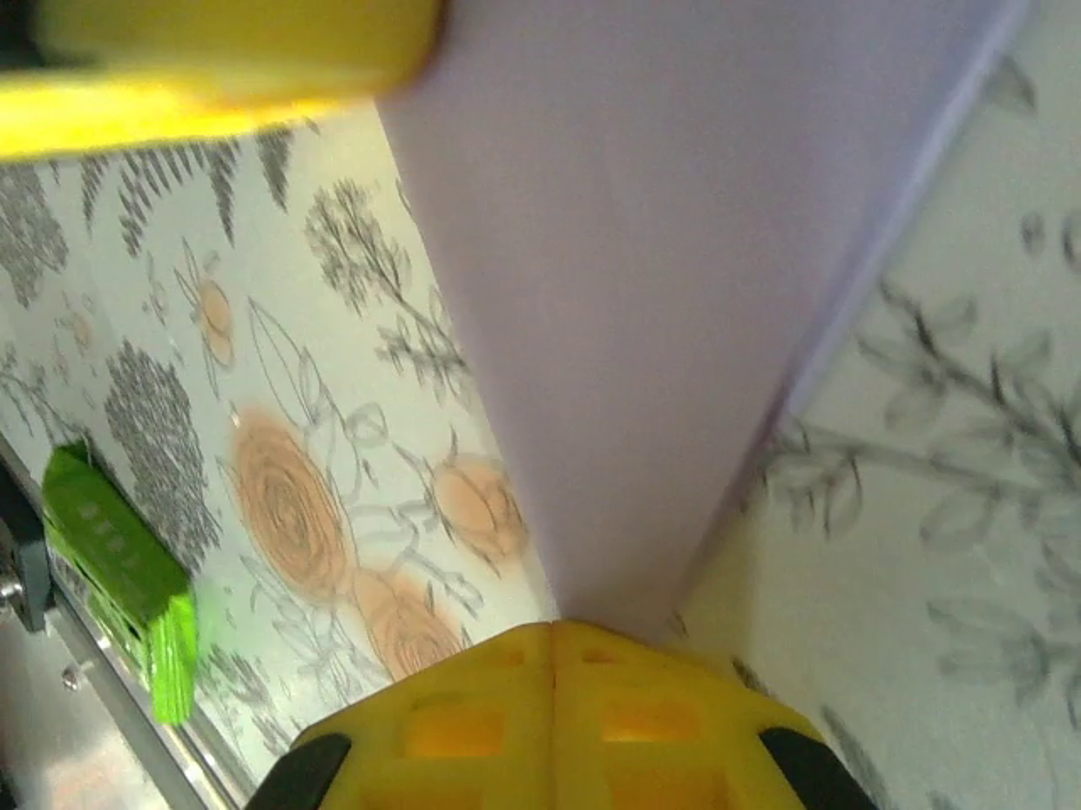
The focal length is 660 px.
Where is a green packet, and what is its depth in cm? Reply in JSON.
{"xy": [141, 599], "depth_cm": 17.4}
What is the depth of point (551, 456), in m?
0.09
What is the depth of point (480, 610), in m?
0.10
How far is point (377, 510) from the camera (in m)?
0.11
